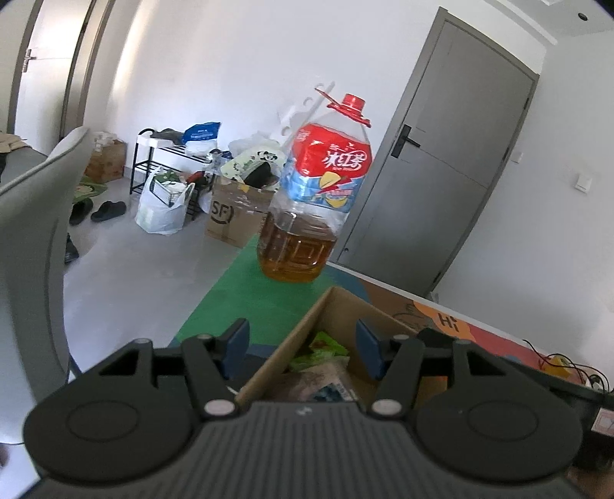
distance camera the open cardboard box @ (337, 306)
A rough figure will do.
31cm

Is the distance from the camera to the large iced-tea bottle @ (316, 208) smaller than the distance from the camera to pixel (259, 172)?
yes

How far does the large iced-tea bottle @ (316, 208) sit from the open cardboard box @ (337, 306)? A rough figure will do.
15cm

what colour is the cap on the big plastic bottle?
Red

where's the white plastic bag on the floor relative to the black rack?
The white plastic bag is on the floor next to the black rack.

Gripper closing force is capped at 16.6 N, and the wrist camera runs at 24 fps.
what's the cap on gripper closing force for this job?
The gripper closing force is capped at 16.6 N.

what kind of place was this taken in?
Indoors, a room with white walls

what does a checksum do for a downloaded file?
It lets you check that the file wasn't corrupted or changed along the way.

